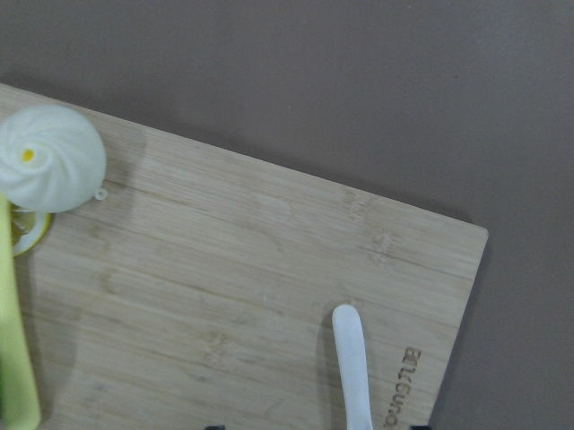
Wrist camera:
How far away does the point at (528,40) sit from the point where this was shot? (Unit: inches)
10.6 inches, roughly.
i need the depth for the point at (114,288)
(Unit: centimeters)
Roughly 25.4 centimeters from the viewpoint.
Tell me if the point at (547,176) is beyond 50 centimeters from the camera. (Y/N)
N
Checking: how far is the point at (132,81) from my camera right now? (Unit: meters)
I'd estimate 0.262 meters.
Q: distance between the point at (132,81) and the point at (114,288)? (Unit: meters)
It's about 0.129 meters.
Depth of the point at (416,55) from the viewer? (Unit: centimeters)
Estimated at 26.7 centimeters.
